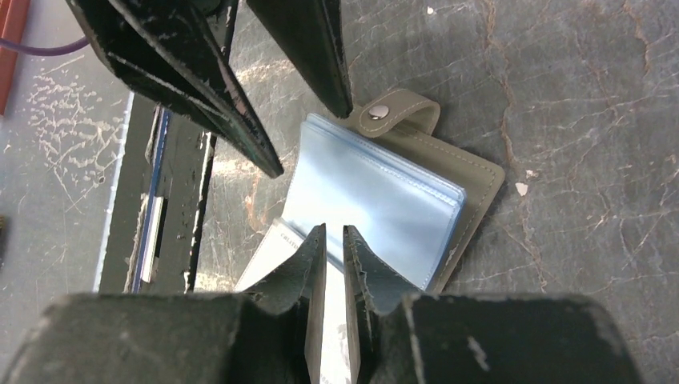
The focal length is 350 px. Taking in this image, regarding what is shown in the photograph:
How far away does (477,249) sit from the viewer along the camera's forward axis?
0.160 m

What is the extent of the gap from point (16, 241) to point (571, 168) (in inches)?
21.92

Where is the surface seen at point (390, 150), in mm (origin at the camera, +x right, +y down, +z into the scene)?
(27, -22, 177)

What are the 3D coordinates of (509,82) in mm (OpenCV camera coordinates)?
(82, -53, 164)

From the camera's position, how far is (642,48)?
0.462ft

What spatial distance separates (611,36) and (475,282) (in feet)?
0.398

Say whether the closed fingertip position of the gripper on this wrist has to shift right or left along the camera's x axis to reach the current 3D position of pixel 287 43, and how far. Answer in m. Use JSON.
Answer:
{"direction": "left", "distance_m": 0.022}

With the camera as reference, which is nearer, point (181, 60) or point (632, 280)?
point (181, 60)

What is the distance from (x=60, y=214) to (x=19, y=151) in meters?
0.167

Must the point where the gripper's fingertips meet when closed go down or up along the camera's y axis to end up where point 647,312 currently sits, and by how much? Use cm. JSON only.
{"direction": "down", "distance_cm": 2.7}

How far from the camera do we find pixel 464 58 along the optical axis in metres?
0.177

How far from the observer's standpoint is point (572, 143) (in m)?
0.148

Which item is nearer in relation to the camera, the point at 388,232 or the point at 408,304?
the point at 408,304

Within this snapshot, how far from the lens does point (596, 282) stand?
13.6cm

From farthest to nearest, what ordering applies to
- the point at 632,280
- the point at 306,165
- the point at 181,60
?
the point at 306,165 → the point at 632,280 → the point at 181,60

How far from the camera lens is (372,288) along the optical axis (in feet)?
0.261

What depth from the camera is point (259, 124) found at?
5.50 inches

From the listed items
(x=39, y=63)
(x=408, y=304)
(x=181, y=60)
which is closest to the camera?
(x=408, y=304)

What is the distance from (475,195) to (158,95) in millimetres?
145

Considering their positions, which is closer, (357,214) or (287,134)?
(357,214)

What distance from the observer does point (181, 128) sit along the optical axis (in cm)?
28.8

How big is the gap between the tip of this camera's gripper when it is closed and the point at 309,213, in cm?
4.8

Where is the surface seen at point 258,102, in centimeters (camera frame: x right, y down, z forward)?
(-5.7, -6.5, 24.8)

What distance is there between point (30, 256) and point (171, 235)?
0.244 meters

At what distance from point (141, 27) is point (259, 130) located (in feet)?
0.172

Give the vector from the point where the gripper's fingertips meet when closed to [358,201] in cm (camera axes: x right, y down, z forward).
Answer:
(1.2, -1.3, 2.2)

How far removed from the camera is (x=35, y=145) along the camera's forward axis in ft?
1.406
